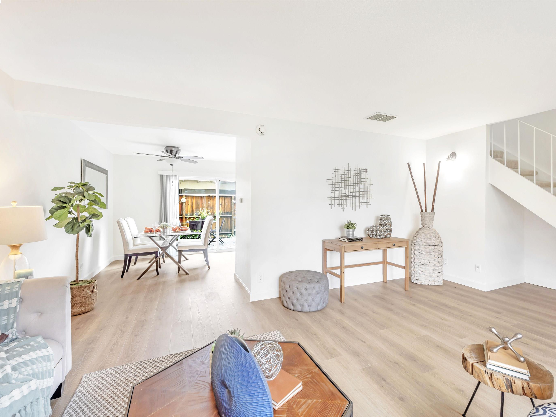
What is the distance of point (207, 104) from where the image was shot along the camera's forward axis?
307 cm

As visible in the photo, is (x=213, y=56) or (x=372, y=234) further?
(x=372, y=234)

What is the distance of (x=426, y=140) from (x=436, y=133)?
0.42 metres

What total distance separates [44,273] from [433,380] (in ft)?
12.9

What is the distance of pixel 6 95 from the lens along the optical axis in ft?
7.95

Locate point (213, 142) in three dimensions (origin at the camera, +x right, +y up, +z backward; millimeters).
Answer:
(-1198, 1231, -4952)

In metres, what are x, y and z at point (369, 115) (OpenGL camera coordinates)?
(1.21, 1.22, -3.38)

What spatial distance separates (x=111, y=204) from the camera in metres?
5.94

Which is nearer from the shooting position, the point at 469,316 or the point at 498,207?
the point at 469,316

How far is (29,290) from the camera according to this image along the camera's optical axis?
5.59 ft

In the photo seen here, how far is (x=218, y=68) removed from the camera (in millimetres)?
2279

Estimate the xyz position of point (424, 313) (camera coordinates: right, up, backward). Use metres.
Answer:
(1.70, -1.21, -2.96)

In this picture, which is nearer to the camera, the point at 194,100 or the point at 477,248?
the point at 194,100

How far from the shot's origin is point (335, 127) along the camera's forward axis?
3918mm

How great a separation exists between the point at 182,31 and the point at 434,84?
2288mm

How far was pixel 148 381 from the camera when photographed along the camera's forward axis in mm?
1275

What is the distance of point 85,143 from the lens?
14.2 feet

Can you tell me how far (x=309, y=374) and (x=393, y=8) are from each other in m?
2.13

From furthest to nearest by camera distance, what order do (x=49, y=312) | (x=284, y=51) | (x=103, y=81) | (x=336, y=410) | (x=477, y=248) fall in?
(x=477, y=248) > (x=103, y=81) > (x=284, y=51) > (x=49, y=312) > (x=336, y=410)

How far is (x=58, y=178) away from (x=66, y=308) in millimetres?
2402

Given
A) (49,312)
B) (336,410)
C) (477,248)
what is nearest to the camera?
(336,410)

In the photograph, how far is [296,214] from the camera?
369cm

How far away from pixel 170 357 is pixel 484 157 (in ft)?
15.1
